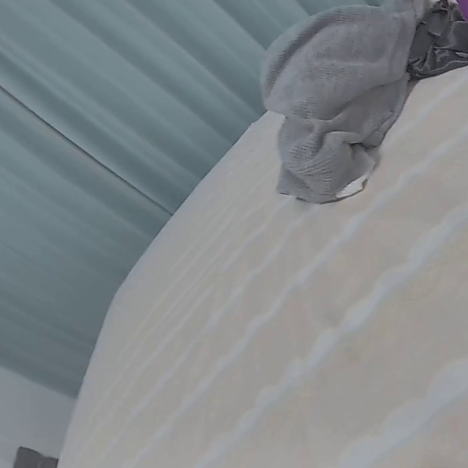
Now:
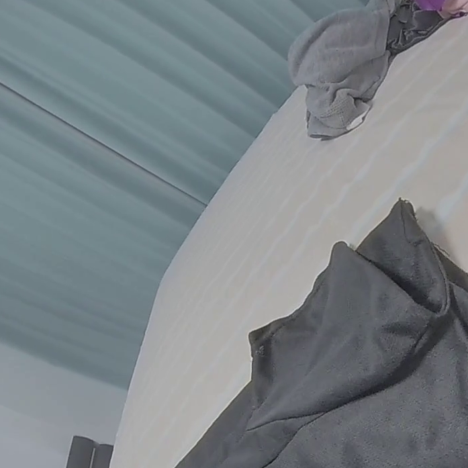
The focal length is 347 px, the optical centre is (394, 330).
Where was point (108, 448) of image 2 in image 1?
[53, 462]
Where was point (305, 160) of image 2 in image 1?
[272, 224]
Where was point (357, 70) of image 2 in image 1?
[360, 100]
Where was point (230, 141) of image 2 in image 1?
[206, 145]
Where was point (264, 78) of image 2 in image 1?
[248, 79]
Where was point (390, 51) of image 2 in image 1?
[411, 75]
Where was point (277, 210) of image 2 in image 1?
[226, 300]
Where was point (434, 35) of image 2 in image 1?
out of view
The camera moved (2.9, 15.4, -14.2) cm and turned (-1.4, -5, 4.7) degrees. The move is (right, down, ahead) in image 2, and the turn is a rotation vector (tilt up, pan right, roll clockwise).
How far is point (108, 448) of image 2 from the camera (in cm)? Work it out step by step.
Same point in image 1: (53, 462)
Lens distortion: too large to triangulate
Estimated depth ≈ 183.4 cm
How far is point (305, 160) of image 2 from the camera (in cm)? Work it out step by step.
Same point in image 1: (272, 224)
Lens distortion: too large to triangulate
Estimated depth ≈ 50.6 cm
